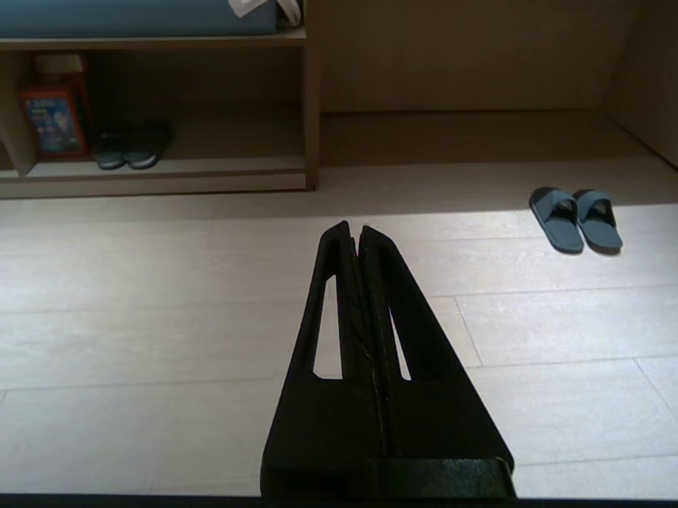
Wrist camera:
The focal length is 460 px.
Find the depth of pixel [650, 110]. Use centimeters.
160 centimeters
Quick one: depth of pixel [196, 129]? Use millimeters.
1464 millimeters
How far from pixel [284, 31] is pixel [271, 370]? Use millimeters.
804 millimeters
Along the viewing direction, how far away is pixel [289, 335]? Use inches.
36 inches
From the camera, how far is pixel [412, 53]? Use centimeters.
164 centimeters
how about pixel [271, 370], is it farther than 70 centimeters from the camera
yes
